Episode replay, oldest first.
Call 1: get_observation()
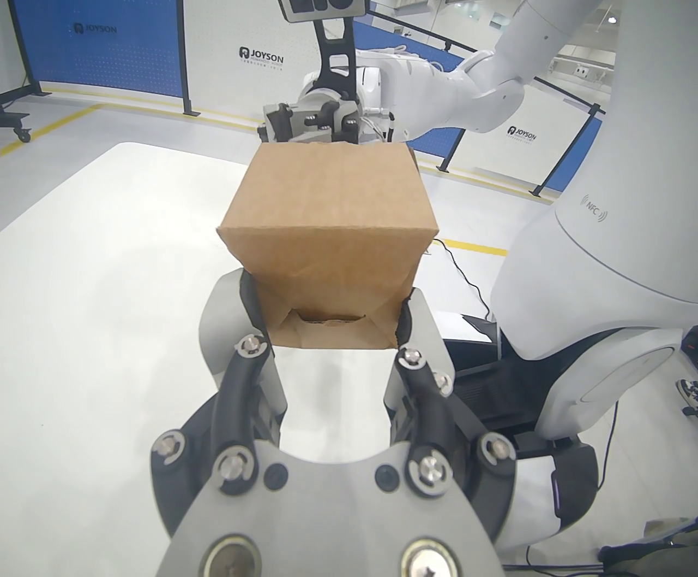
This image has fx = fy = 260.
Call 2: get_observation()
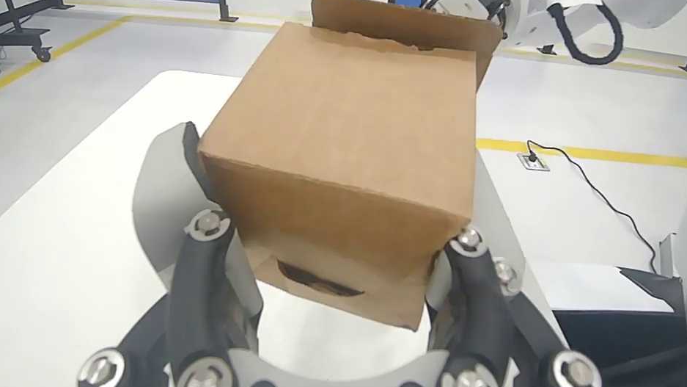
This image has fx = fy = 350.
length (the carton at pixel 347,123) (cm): 11.4
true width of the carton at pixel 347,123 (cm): 7.5
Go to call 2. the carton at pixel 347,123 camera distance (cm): 10.2
